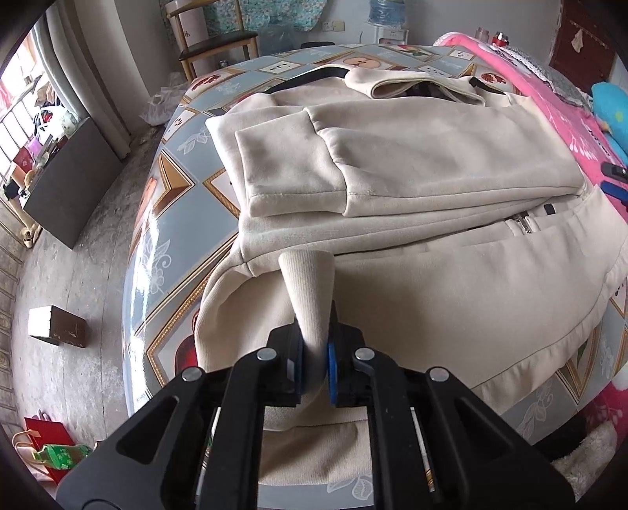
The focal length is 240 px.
<question>Point to the patterned table, then give the depth in inches. Don't guess: give "n/a" if it isn't shown.</question>
<answer>(176, 219), 7 inches</answer>
